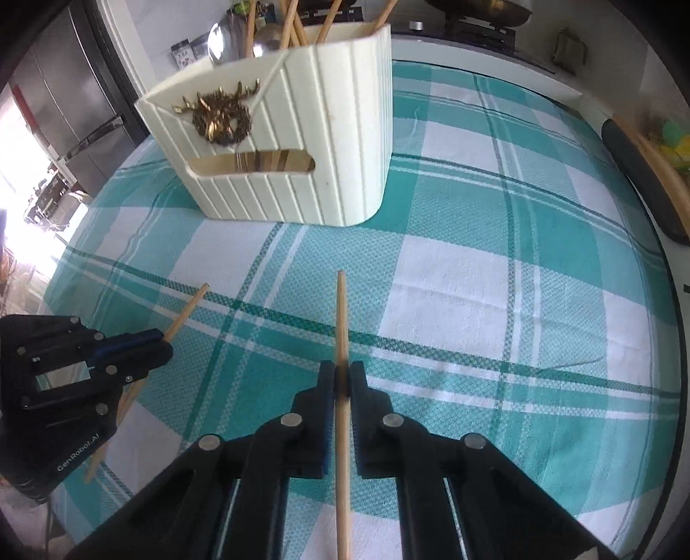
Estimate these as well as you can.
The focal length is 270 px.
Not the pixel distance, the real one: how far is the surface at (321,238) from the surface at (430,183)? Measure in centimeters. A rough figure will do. 10 cm
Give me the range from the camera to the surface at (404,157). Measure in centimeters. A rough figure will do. 21 cm
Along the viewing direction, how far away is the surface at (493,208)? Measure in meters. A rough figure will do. 0.18 m
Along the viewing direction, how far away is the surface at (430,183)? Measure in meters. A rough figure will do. 0.19 m
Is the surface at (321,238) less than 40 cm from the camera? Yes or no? yes
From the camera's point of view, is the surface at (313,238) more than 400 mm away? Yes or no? no
